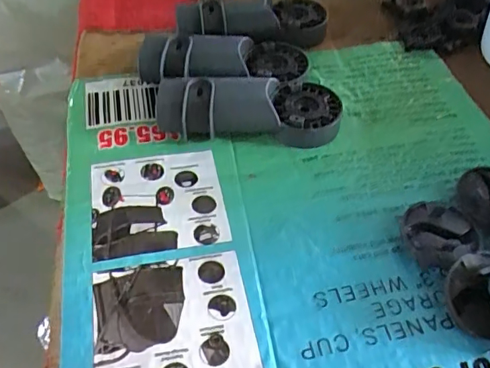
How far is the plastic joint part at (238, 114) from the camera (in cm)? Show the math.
Opposite edges: (156, 102), (340, 117)
Physical size ~ 16.7 cm
Apparent size = sqrt((340 - 156)**2 + (117 - 102)**2) = 185 px
Focal length ~ 500 px
Distance = focal length * physical size / apparent size = 500 * 16.7 / 185 = 45.1 cm
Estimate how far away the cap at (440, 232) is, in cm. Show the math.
Opposite edges: (410, 205), (451, 266)
Physical size ~ 5.5 cm
Apparent size = sqrt((451 - 410)**2 + (266 - 205)**2) = 73 px
Distance = focal length * physical size / apparent size = 500 * 5.5 / 73 = 37.7 cm
